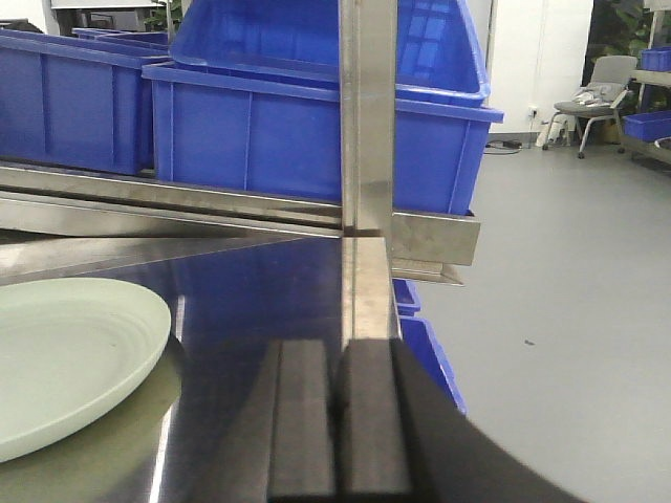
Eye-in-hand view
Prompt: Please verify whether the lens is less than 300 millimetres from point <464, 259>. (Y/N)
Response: N.

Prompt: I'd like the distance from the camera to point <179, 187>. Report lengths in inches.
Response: 27.1 inches.

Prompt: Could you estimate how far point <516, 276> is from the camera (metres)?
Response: 2.363 metres.

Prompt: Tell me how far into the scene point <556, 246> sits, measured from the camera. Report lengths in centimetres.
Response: 265.1 centimetres.

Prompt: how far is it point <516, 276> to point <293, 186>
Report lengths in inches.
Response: 74.6 inches.

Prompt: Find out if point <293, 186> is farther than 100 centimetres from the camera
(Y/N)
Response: N.

